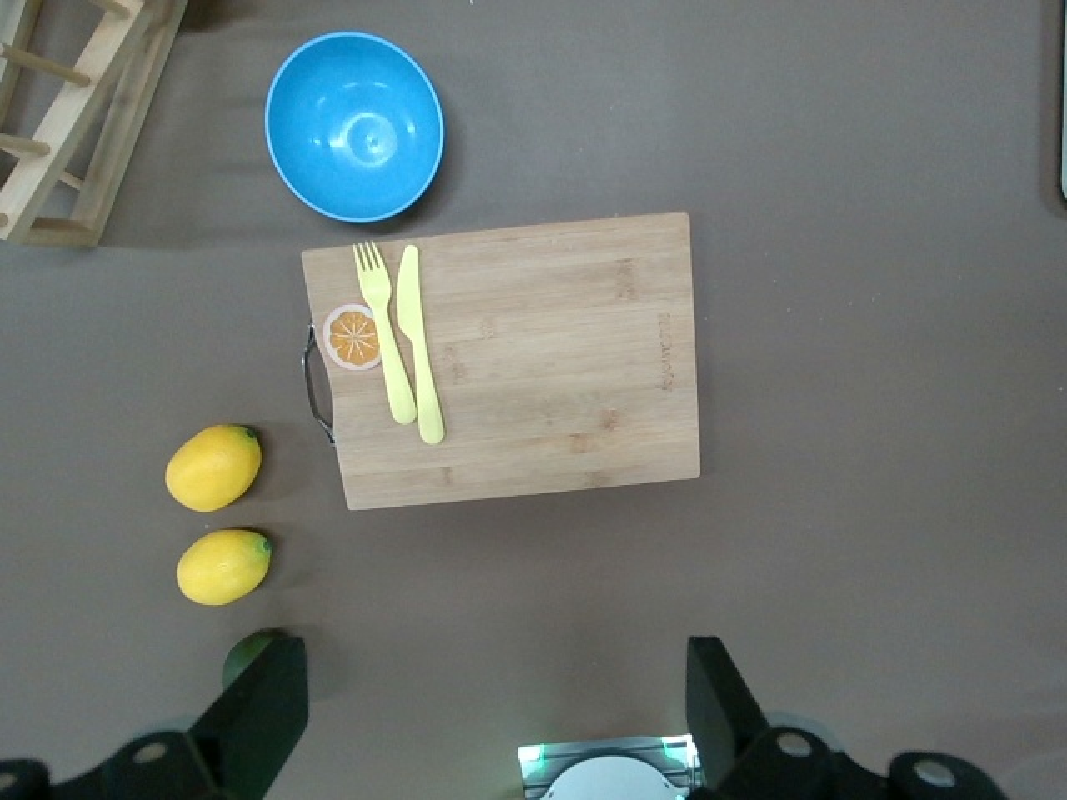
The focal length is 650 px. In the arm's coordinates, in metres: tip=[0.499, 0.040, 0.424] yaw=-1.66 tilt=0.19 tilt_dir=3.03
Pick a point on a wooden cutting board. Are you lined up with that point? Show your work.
Wooden cutting board: pixel (561, 324)
Going straight down, the gripper lands at: (528, 348)
Error right in the image ≈ 0.028 m
Error up in the image ≈ 0.021 m
Image right, in the arm's axes = (cos(yaw), sin(yaw)) = (cos(-1.66), sin(-1.66)) = (-0.089, -0.996)
Image up, in the arm's axes = (-sin(yaw), cos(yaw)) = (0.996, -0.089)
Move = error right * image right + error up * image up = 0.028 * (-0.089, -0.996) + 0.021 * (0.996, -0.089) = (0.018, -0.030) m
Goal = tip + move = (0.499, 0.040) + (0.018, -0.030) = (0.517, 0.010) m
Distance to move = sqrt(0.018^2 + (-0.030)^2) = 0.035 m
Lined up (within 0.02 m)? 0.035 >= 0.02, so no
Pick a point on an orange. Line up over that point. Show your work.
Orange: pixel (354, 349)
Going straight down, the gripper lands at: (528, 348)
Error right in the image ≈ -0.152 m
Error up in the image ≈ 0.003 m
Image right, in the arm's axes = (cos(yaw), sin(yaw)) = (cos(-1.66), sin(-1.66)) = (-0.089, -0.996)
Image up, in the arm's axes = (-sin(yaw), cos(yaw)) = (0.996, -0.089)
Move = error right * image right + error up * image up = -0.152 * (-0.089, -0.996) + 0.003 * (0.996, -0.089) = (0.017, 0.151) m
Goal = tip + move = (0.499, 0.040) + (0.017, 0.151) = (0.516, 0.191) m
Distance to move = sqrt(0.017^2 + 0.151^2) = 0.152 m
Already lined up (within 0.02 m)? 0.152 >= 0.02, so no
